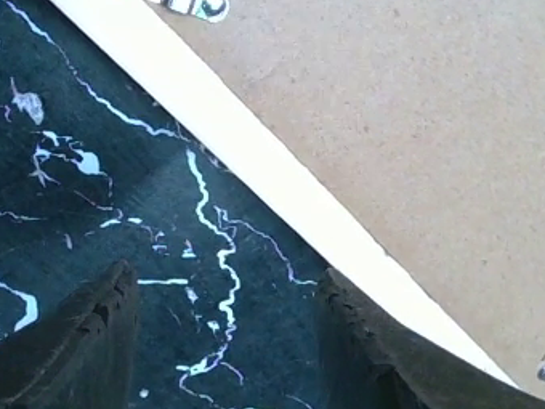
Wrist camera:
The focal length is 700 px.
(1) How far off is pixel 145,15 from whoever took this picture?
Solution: Close to 16.8 cm.
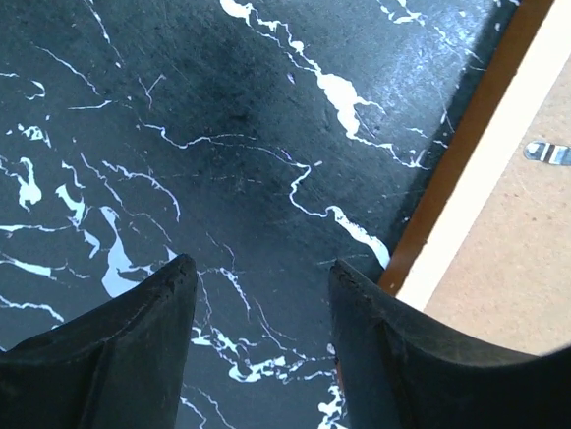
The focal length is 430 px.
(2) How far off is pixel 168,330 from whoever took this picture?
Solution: Close to 10.6 cm.
